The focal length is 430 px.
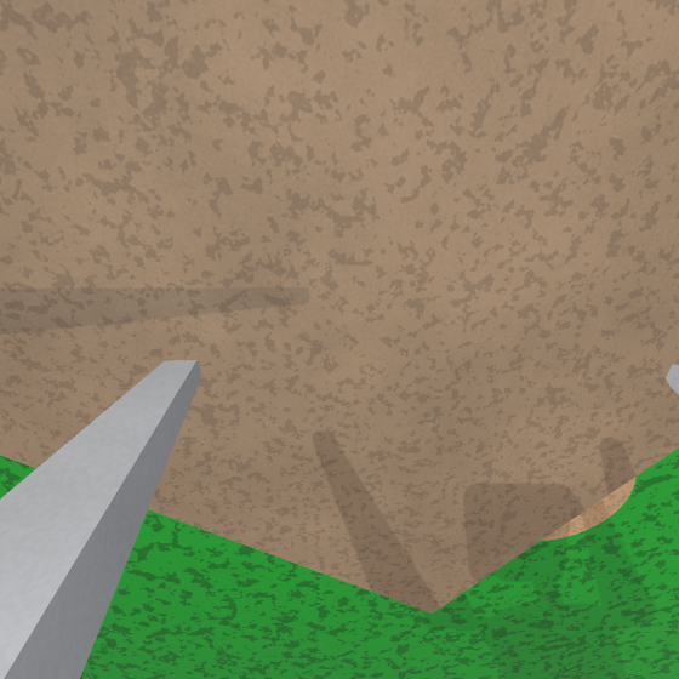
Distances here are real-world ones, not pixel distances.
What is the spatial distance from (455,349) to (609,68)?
0.08 m

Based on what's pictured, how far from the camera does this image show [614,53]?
0.10 m

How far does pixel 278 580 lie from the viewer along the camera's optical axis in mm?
292

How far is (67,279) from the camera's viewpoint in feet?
0.38

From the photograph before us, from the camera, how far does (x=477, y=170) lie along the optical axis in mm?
106

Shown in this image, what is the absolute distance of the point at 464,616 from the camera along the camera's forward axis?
12.96 inches

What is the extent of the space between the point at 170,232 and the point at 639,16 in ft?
0.38

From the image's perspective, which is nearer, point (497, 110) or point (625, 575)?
point (497, 110)

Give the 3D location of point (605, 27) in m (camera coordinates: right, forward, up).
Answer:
(0.057, 0.093, 0.067)

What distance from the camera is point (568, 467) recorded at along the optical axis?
0.16 meters

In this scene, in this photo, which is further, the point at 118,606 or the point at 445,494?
the point at 118,606

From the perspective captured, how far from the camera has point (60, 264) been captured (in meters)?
0.11

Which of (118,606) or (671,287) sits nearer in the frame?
(671,287)

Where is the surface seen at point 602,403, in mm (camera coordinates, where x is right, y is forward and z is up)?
(90, 148, -22)

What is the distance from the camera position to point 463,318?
0.421 ft

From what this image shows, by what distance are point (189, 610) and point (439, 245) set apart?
0.32 metres

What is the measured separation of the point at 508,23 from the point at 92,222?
106 millimetres
